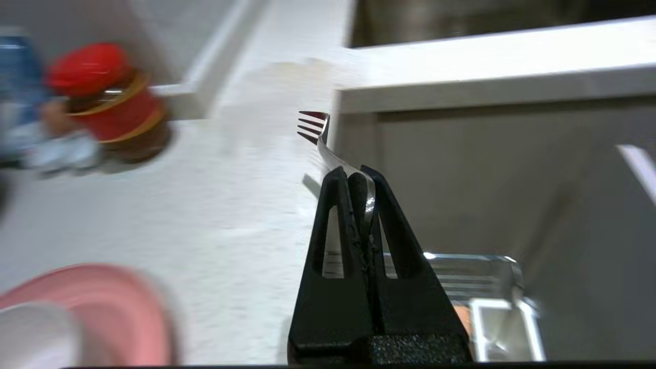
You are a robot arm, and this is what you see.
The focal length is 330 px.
(1) Compared with point (261, 331), is point (417, 33) closer to the camera? Write 1 for yes and 0 for no.
Solution: 0
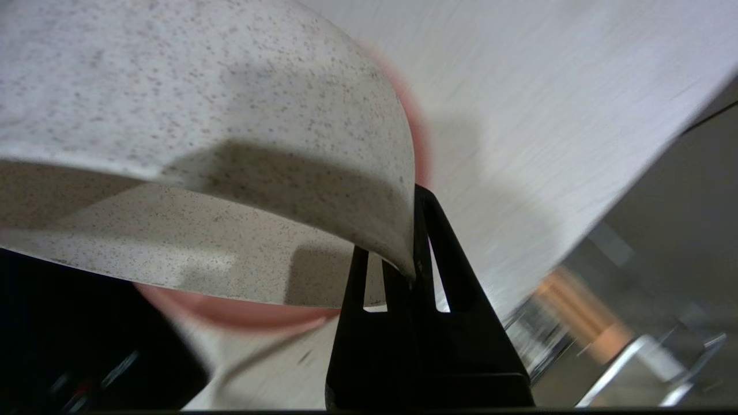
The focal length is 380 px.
(2) Compared with the pink plate at (230, 311), is point (353, 27) closer to the camera? Write 1 for yes and 0 for no.
Solution: 0
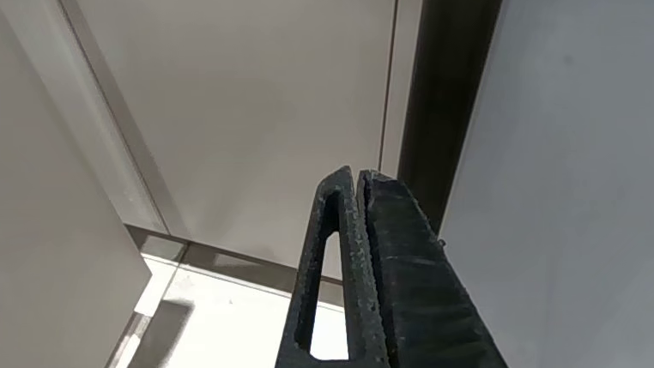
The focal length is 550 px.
(3) Compared with point (632, 257), is point (79, 124) closer to the camera? Write 1 for yes and 0 for no.
Solution: 0
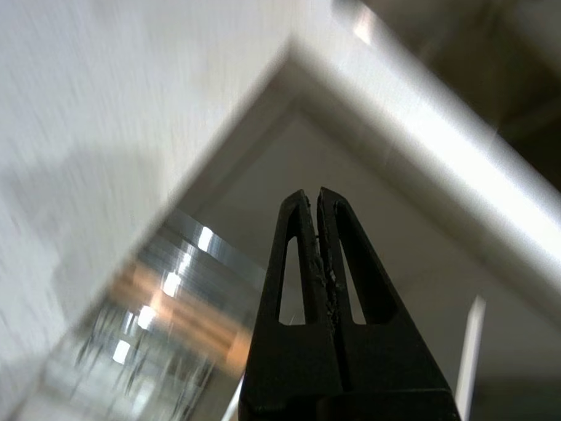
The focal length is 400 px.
(4) Compared with point (534, 47), is point (302, 221) closer to the camera? Write 1 for yes and 0 for no.
Solution: 1
